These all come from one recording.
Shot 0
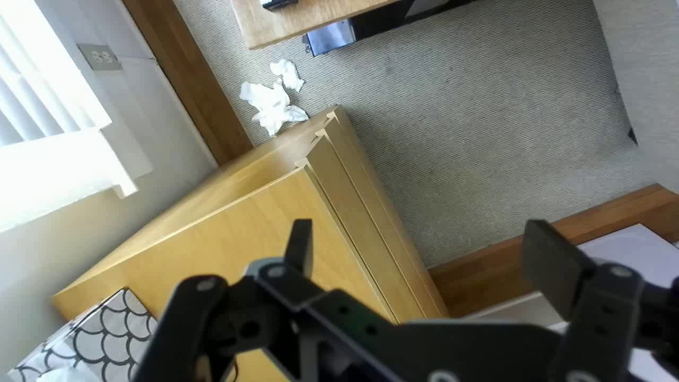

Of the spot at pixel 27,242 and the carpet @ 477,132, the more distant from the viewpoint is the carpet @ 477,132.
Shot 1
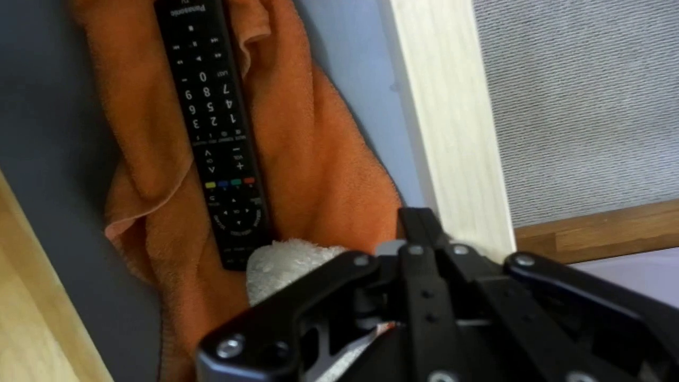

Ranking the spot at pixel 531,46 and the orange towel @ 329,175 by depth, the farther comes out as the spot at pixel 531,46.
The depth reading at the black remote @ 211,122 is 29 centimetres.
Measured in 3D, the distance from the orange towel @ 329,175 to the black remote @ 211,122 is 10 centimetres.
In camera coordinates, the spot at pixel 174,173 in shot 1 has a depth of 30 centimetres.
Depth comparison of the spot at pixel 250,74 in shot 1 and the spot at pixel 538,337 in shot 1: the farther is the spot at pixel 250,74 in shot 1.
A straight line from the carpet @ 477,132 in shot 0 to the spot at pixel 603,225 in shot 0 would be 52 centimetres long.
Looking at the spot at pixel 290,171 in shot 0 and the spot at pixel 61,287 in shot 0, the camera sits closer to the spot at pixel 290,171 in shot 0.
